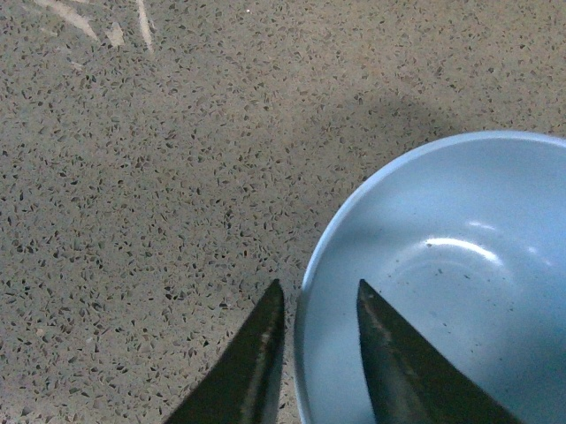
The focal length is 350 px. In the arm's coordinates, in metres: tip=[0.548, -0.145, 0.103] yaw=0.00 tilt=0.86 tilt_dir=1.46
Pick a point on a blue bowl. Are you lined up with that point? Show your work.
Blue bowl: at (442, 283)
Going straight down, the gripper lands at: (313, 291)
Gap right in the picture ≈ 0.066 m
Gap up in the picture ≈ 0.010 m
Picture right, in the arm's axes = (cos(yaw), sin(yaw)) = (cos(0.00), sin(0.00)) = (1.000, 0.000)
Picture up, in the arm's axes = (-sin(yaw), cos(yaw)) = (0.000, 1.000)
Move = gap right × picture right + gap up × picture up = 0.066 × (1.000, 0.000) + 0.010 × (0.000, 1.000) = (0.066, 0.010) m
New position = tip + move = (0.548, -0.145) + (0.066, 0.010) = (0.614, -0.135) m
Distance to move = √(0.066² + 0.010²) = 0.067 m
Lined up (within 0.02 m)? 0.067 ≥ 0.02, so no
